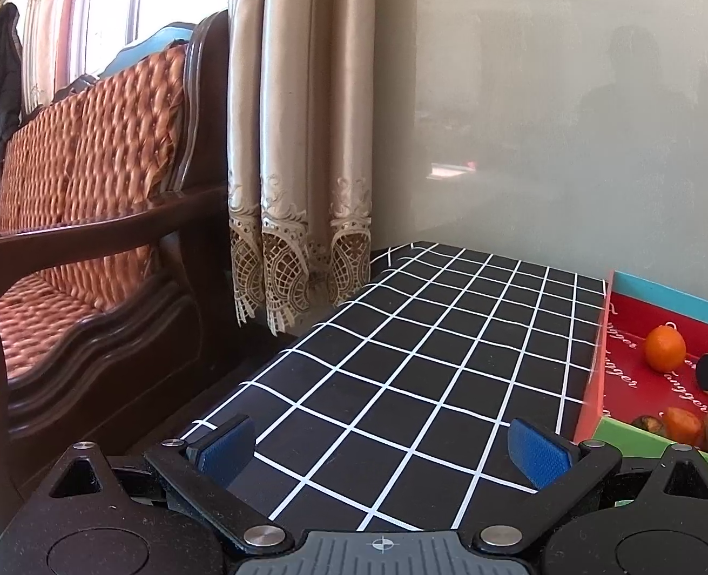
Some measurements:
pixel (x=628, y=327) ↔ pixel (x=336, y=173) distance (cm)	42.4
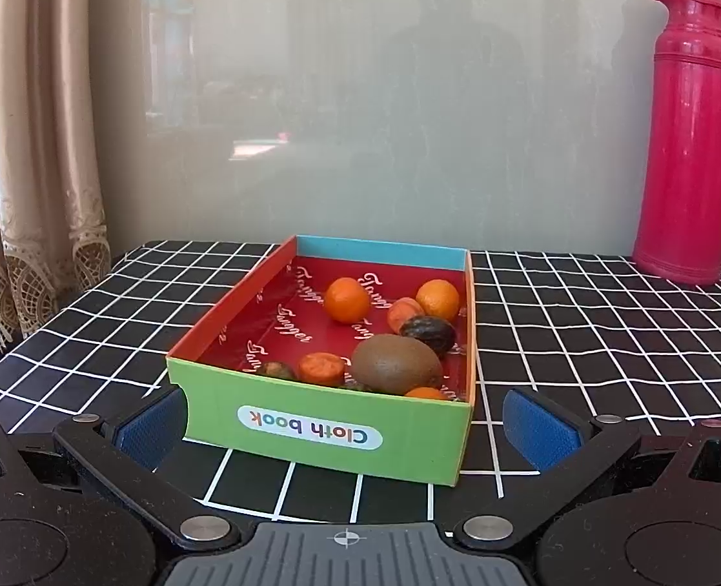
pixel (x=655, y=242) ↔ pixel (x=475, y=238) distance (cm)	24.6
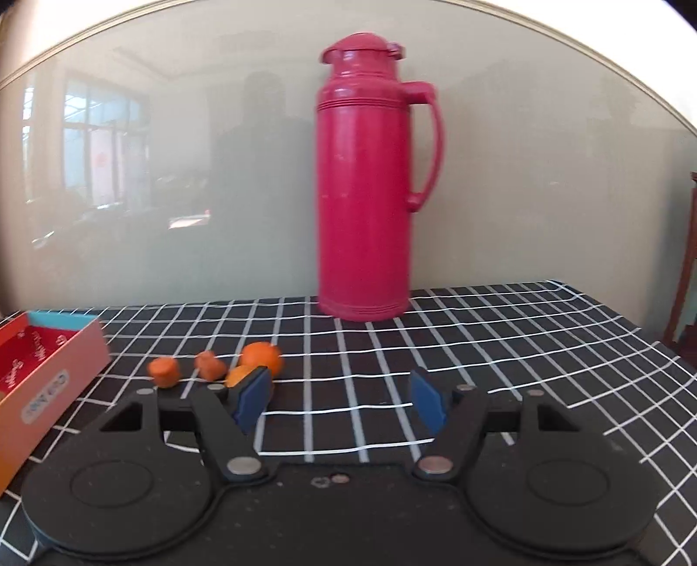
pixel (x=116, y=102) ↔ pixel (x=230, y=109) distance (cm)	22.1
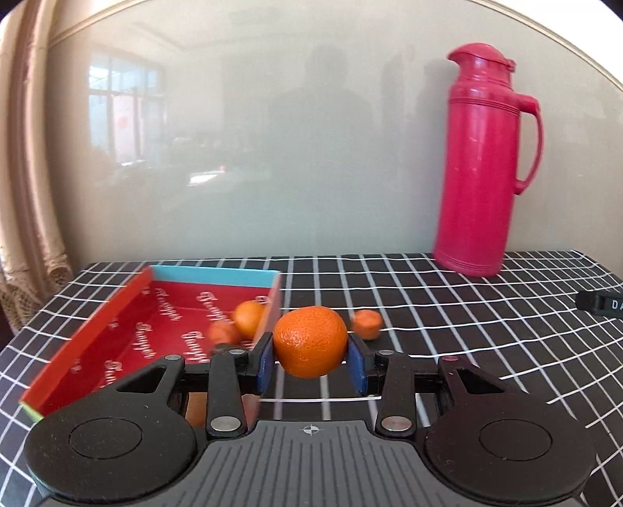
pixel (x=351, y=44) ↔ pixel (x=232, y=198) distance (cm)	34.3
